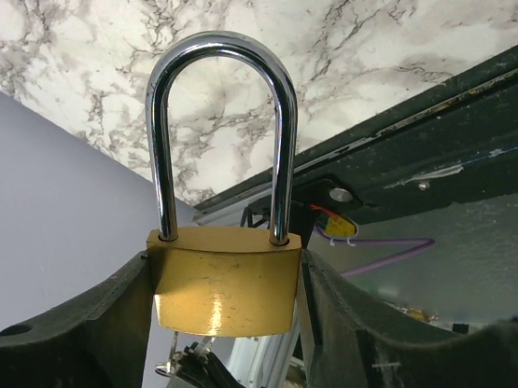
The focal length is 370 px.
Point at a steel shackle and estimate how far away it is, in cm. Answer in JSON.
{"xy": [224, 44], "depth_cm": 10.8}
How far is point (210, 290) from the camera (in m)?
0.140
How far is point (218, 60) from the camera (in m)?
0.351
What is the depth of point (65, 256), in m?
0.627
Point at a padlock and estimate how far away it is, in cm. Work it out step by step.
Location: (224, 280)
Endpoints: (222, 32), (224, 335)
Span in the image = √((224 − 222)² + (335 − 32)²) = 303 px
True span ≈ 11.0 cm
Distance = focal length × true span / span in the image = 370 × 11.0 / 303 = 13.4 cm
